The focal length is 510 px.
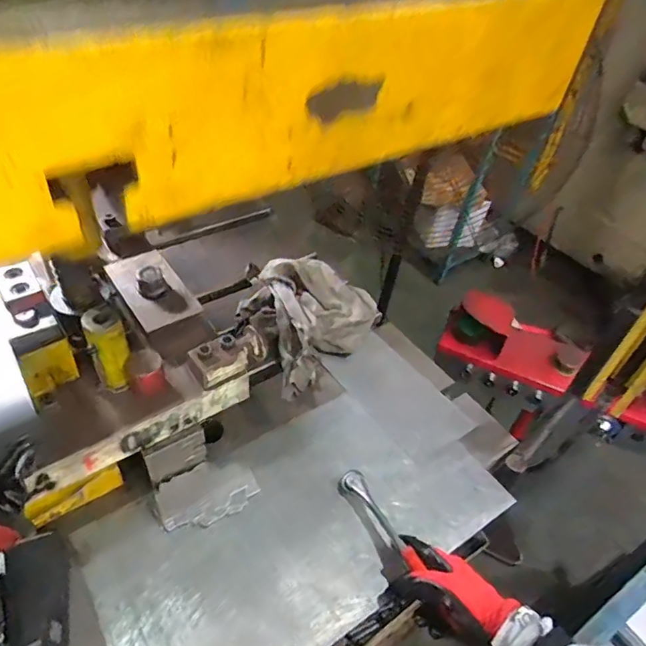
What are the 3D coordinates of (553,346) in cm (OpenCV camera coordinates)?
(53.3, 5.5, 119.7)

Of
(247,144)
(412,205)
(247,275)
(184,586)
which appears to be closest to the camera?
(247,144)

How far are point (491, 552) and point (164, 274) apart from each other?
1.495 metres

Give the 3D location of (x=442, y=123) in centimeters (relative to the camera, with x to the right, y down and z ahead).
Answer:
(8.3, -13.9, 35.5)

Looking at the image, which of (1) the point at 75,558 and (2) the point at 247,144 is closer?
(2) the point at 247,144

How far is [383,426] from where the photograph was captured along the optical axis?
743mm

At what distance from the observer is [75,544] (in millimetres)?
588

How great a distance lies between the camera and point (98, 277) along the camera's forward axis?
691mm

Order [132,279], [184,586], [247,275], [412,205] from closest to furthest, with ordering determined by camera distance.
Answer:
[184,586] < [132,279] < [247,275] < [412,205]

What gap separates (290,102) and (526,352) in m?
1.068

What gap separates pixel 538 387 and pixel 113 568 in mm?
994

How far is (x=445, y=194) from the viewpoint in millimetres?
2323

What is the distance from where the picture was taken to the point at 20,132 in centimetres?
19.8

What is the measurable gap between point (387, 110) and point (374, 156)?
0.094ft

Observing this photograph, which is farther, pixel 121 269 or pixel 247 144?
pixel 121 269

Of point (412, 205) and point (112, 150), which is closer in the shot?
point (112, 150)

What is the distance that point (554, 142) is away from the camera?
7.050 feet

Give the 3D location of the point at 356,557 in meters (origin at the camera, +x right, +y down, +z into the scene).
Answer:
(0.039, 0.281, 0.610)

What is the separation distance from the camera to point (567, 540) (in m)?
2.013

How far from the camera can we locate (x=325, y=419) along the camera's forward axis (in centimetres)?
74.9

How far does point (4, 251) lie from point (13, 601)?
20.5 cm

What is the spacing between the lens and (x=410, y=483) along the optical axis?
689 mm

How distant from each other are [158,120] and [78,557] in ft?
1.778
